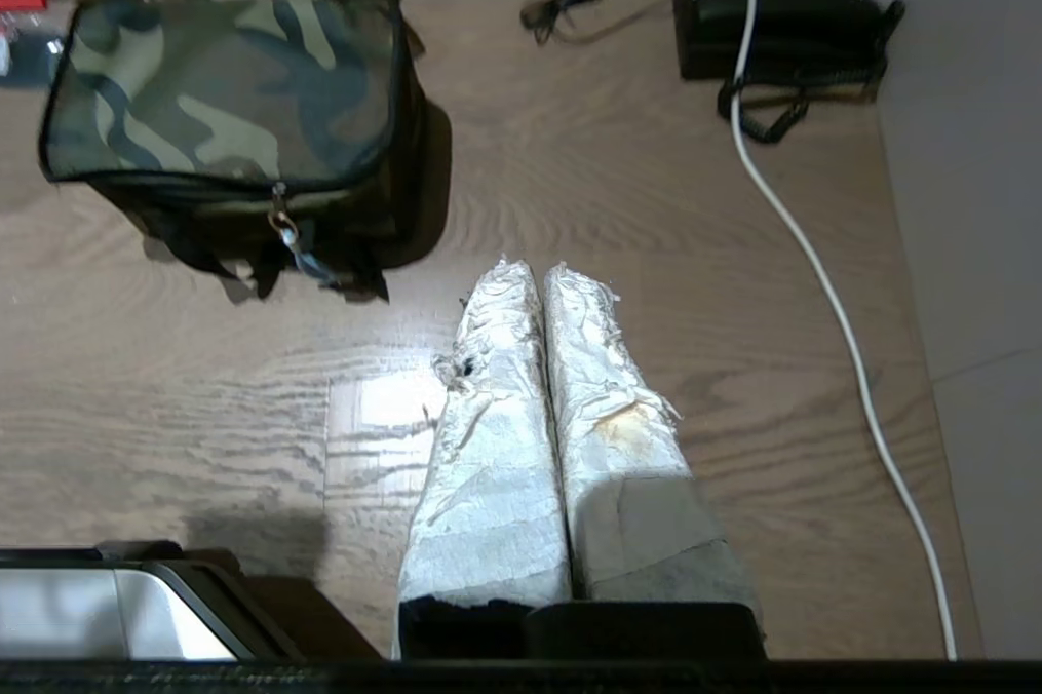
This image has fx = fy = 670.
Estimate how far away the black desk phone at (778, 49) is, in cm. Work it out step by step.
Physical size: about 21.2 cm
Opposite edges: (679, 49), (885, 49)
Apparent size = 885 - 679 = 206 px
Depth = focal length * physical size / apparent size = 670 * 21.2 / 206 = 69.0 cm
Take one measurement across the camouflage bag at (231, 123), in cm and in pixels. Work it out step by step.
Physical size: about 26.9 cm
Opposite edges: (227, 277), (236, 0)
Apparent size = sqrt((236 - 227)^2 + (277 - 0)^2) = 277 px
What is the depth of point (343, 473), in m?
0.649
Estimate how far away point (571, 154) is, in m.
0.728
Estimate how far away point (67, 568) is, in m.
0.392
